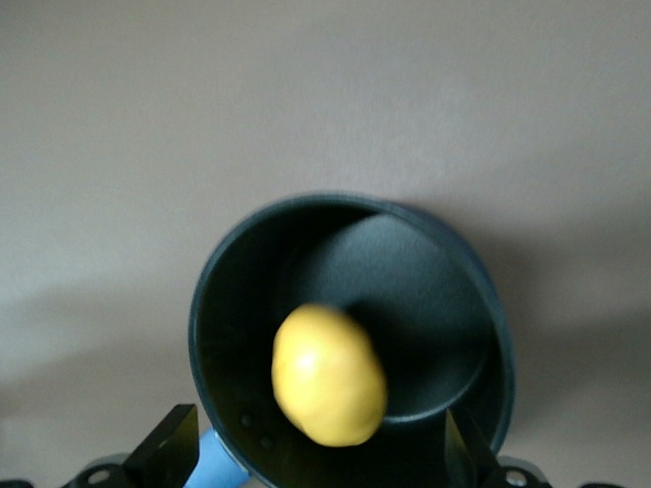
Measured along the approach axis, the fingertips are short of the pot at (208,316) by 3.7 in.
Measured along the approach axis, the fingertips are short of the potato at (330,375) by 2.8 in.
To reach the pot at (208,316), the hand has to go left.
